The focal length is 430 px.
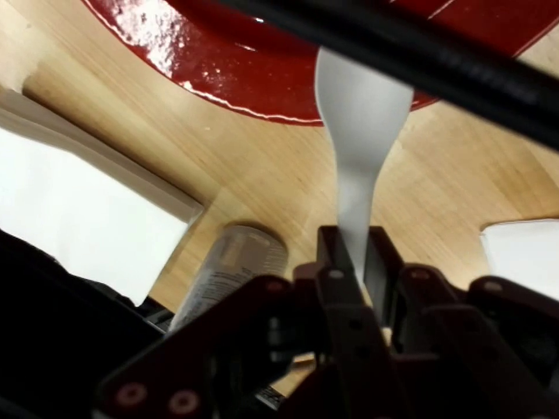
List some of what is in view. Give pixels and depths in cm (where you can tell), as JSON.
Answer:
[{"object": "black bar", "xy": [486, 84]}, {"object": "red plate", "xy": [253, 82], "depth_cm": 23.1}, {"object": "white spoon", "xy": [361, 123]}]

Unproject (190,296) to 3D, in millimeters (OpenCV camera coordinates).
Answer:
(-63, 62, 304)

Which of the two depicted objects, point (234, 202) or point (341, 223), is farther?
point (234, 202)

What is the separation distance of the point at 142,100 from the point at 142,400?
253mm

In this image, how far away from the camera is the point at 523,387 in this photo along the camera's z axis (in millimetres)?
75

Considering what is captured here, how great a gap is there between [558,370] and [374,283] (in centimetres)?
6.0

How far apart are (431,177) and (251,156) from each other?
0.394 ft

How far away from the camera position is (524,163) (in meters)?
0.24

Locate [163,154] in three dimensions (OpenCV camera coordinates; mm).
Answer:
(-89, -42, 327)

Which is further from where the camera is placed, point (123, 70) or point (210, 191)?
point (210, 191)

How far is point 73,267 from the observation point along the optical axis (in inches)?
16.88

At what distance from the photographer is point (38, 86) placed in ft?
1.04

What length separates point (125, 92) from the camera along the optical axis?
0.969 feet

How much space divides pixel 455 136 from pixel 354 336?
0.18 m

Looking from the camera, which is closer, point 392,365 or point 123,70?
point 392,365

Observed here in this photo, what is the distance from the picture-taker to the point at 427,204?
0.28 meters

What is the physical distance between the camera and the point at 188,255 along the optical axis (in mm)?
417

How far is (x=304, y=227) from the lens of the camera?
33.2 cm
